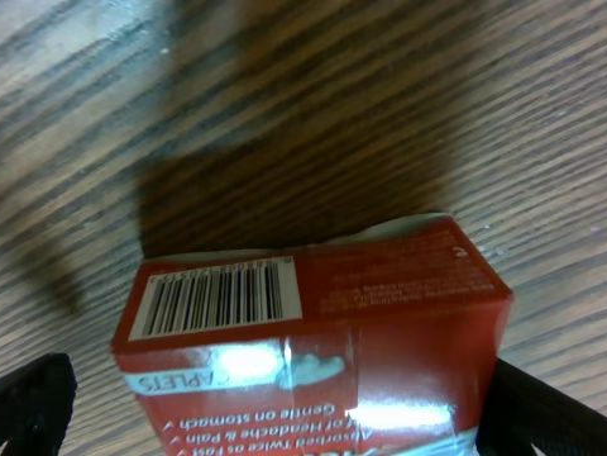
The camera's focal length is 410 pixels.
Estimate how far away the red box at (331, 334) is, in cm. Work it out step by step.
Physical size: about 6.9 cm
Endpoints: (115, 336), (501, 334)
Size in the image = sqrt((501 - 115)^2 + (336 - 334)^2) = 386 px
Distance = focal length * physical size / size in the image = 410 * 6.9 / 386 = 7.3 cm
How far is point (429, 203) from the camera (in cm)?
9.2
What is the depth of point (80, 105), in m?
0.076
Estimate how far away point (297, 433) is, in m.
0.082
